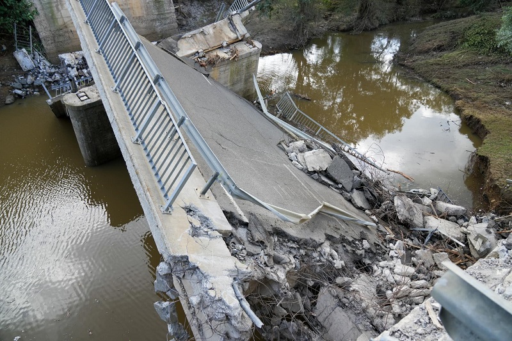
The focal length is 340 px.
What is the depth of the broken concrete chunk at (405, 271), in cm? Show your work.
Endpoints: (393, 269), (415, 273)
True size ≈ 37.9 cm
Size in the image = √((415 − 393)² + (273 − 269)²) = 22 px
Depth = focal length × true size ÷ size in the image = 340 × 37.9 ÷ 22 = 585.7 cm
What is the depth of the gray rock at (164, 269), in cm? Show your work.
Endpoints: (156, 269), (171, 269)
True size ≈ 17.0 cm
Size in the image = 171 − 156 = 15 px
Depth = focal length × true size ÷ size in the image = 340 × 17.0 ÷ 15 = 385.3 cm
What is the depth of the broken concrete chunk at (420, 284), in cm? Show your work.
Endpoints: (410, 285), (428, 283)
True size ≈ 29.0 cm
Size in the image = √((428 − 410)² + (285 − 283)²) = 18 px
Depth = focal length × true size ÷ size in the image = 340 × 29.0 ÷ 18 = 547.8 cm
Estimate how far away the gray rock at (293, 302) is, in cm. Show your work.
Endpoints: (281, 303), (302, 303)
True size ≈ 29.5 cm
Size in the image = 302 − 281 = 21 px
Depth = focal length × true size ÷ size in the image = 340 × 29.5 ÷ 21 = 477.6 cm
